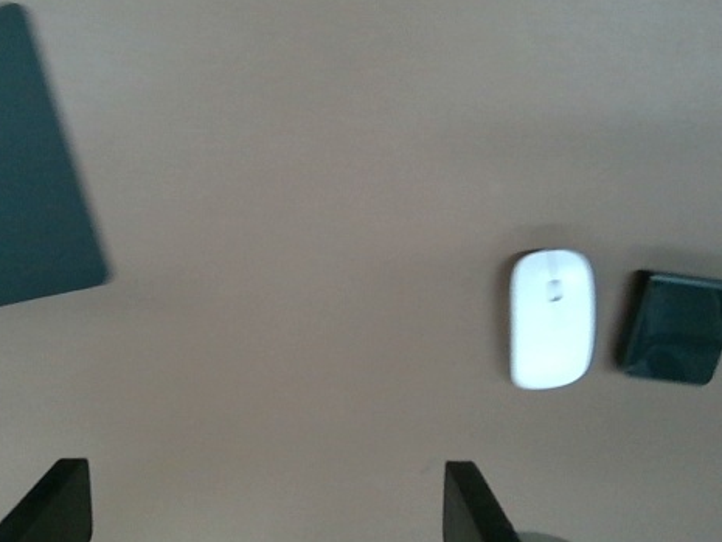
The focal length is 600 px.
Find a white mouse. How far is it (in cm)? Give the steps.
Location: (553, 297)
Opposite edges: (511, 319), (593, 319)
Span in the image = 593 - 511 = 82 px
True span: about 5.9 cm
Distance = focal length * true span / span in the image = 600 * 5.9 / 82 = 43.2 cm
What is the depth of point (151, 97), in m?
0.42
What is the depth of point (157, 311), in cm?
46.9
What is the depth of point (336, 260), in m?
0.45
